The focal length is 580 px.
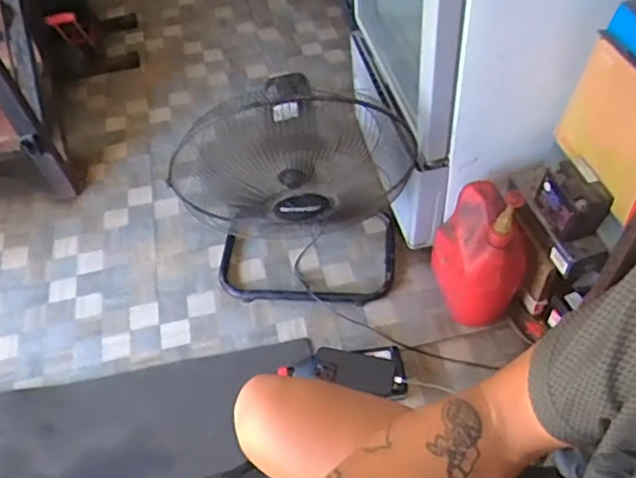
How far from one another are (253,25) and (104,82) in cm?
59.9

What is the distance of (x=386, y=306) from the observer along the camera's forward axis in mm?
1364

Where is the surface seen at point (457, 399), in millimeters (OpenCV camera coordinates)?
(106, 123, 445)

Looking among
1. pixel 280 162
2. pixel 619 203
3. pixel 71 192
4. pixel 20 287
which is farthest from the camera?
pixel 71 192

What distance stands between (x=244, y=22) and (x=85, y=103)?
2.225ft

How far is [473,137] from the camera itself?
1.166 metres

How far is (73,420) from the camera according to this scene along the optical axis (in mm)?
1251

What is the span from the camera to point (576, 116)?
3.574 feet

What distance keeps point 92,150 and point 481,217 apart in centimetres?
121.5

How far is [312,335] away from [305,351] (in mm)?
40

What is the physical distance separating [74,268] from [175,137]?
0.512m

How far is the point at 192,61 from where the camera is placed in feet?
6.708

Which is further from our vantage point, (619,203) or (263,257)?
(263,257)

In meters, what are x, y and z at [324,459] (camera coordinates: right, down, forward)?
(0.007, 0.230, 0.607)

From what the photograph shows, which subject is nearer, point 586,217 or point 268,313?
point 586,217

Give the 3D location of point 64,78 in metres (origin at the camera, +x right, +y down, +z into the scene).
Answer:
(-0.818, -0.518, 1.878)

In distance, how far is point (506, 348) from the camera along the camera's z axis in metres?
1.255

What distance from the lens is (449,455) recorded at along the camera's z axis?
0.421 m

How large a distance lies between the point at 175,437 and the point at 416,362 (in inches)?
20.98

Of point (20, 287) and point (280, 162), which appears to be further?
point (20, 287)

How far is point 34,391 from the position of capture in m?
1.310

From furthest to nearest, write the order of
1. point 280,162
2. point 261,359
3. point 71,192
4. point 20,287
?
point 71,192
point 20,287
point 261,359
point 280,162

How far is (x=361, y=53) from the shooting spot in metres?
1.477
